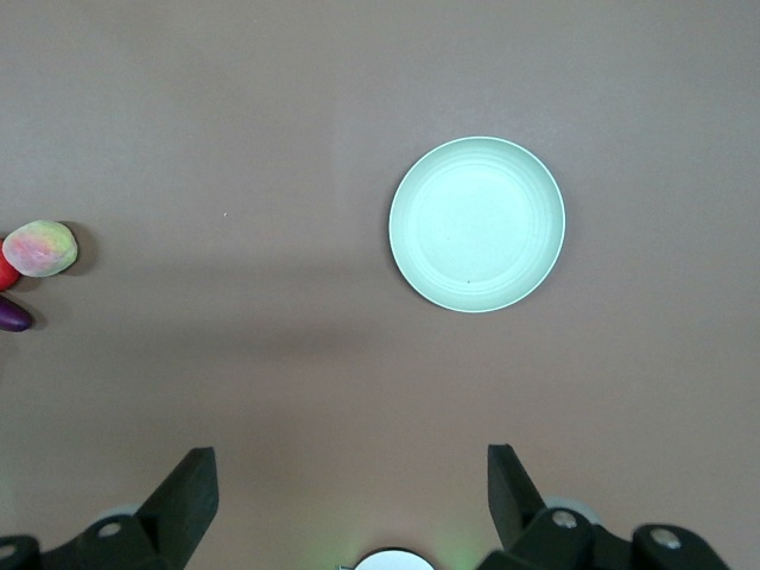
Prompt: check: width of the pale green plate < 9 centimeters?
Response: no

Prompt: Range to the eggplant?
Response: approximately 63.9 centimeters

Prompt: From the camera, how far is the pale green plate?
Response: approximately 60.2 centimeters

